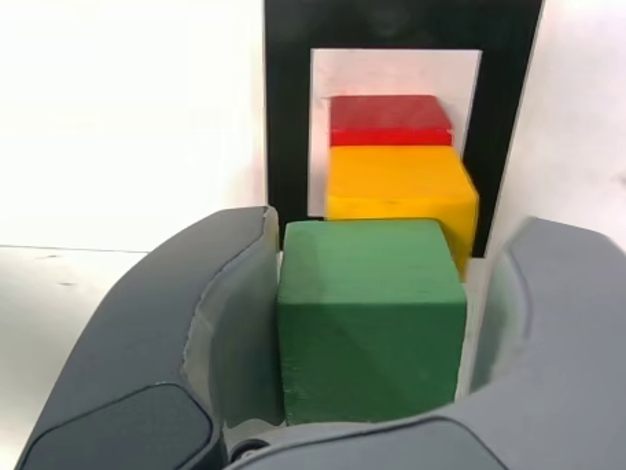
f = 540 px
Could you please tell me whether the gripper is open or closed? Open
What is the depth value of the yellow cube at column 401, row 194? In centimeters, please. about 15 centimeters
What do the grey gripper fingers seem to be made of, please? Plastic or rubber
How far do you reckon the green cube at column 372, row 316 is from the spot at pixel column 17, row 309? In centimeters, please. about 23 centimeters
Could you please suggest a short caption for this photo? Colourful blocks in a row
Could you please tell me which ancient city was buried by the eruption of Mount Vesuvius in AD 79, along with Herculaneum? Pompeii
